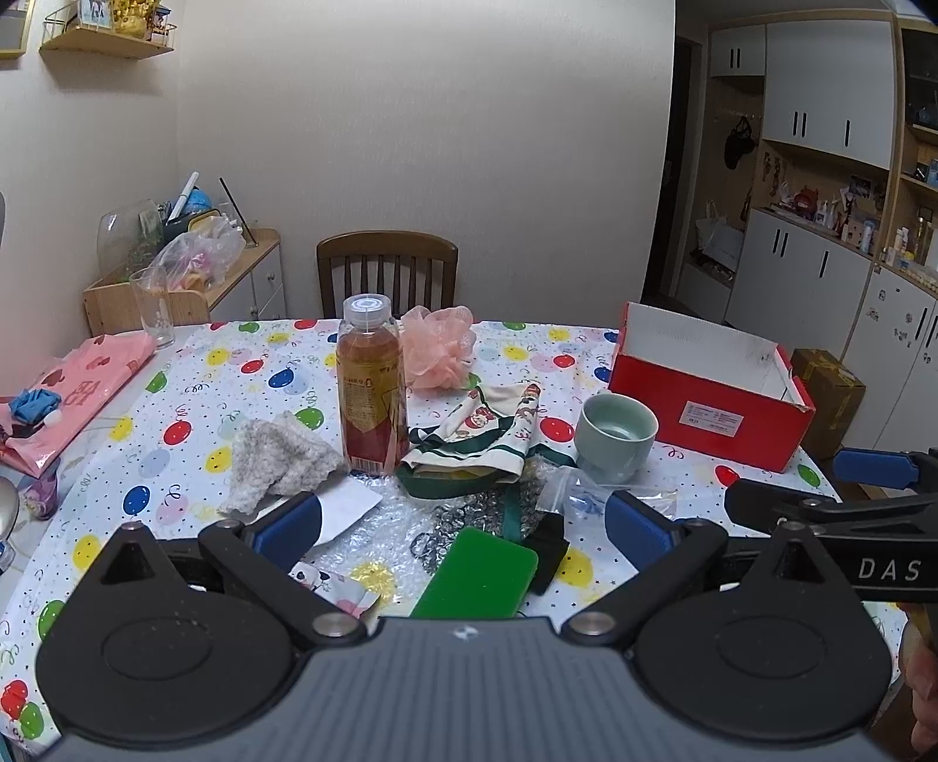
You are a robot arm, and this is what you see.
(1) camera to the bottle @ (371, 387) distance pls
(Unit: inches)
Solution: The depth is 15.8 inches.
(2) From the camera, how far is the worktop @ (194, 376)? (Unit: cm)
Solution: The worktop @ (194, 376) sits about 60.3 centimeters away.
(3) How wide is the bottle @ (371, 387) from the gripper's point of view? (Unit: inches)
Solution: The bottle @ (371, 387): about 2.5 inches.
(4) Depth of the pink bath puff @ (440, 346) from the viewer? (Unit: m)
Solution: Looks like 0.567 meters.
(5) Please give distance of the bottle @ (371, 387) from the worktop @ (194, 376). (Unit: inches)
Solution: Around 15.7 inches, point to point.
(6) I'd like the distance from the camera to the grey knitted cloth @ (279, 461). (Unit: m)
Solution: 0.411 meters.
